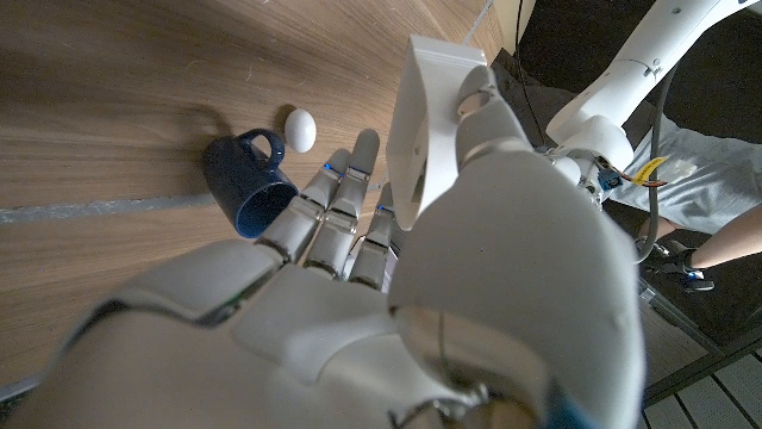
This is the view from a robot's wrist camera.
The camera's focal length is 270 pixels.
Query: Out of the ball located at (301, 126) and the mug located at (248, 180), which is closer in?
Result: mug
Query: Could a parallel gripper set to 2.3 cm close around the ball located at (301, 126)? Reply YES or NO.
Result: NO.
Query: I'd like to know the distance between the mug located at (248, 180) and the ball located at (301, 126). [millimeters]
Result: 121
